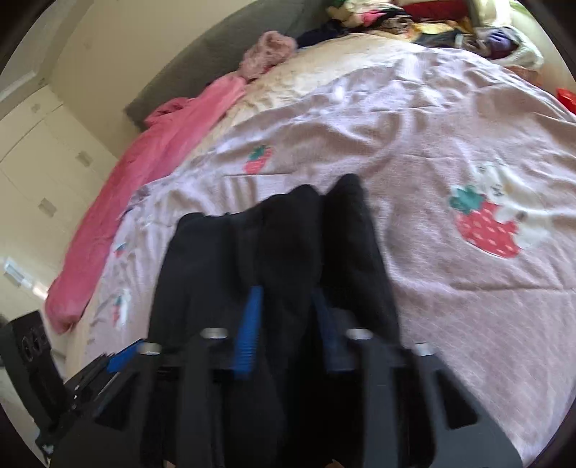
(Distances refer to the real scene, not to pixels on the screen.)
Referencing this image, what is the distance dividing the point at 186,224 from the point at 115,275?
437 mm

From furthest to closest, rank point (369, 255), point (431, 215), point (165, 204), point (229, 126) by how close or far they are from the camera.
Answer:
point (229, 126), point (165, 204), point (431, 215), point (369, 255)

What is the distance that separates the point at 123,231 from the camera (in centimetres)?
61.7

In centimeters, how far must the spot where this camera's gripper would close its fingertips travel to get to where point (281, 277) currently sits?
1.7

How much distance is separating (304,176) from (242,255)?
136 millimetres

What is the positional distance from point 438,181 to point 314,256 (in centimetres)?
12.7

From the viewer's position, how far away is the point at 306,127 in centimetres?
27.0

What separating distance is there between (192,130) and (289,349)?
89.3 cm

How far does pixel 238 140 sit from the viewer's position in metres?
0.409

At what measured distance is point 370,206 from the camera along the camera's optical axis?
17.6cm

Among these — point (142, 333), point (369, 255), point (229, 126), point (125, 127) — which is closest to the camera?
point (369, 255)

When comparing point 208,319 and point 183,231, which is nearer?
point 208,319

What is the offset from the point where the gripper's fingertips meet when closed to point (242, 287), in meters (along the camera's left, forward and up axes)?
(0.028, 0.003, 0.005)

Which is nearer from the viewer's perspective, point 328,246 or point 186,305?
point 328,246

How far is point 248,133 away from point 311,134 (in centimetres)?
19.8

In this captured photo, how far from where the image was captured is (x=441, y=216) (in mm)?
135

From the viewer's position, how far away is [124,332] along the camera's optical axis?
0.281 meters

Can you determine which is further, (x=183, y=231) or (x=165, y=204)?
(x=165, y=204)

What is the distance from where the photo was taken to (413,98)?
215 mm

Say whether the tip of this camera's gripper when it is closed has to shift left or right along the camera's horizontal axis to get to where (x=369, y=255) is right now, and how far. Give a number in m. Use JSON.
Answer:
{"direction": "right", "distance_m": 0.042}

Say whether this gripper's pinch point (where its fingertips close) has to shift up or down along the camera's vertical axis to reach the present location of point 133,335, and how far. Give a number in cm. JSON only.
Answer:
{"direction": "down", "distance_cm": 12.1}

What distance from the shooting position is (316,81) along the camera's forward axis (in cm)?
49.9

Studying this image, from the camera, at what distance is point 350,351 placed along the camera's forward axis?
69 millimetres

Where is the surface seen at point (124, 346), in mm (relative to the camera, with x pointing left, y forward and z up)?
(270, 260, -184)

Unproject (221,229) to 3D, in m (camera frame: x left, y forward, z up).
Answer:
(0.057, 0.189, 0.006)

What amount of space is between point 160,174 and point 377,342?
87.6 centimetres

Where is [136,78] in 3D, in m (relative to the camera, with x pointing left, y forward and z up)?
(1.524, 1.411, 1.608)
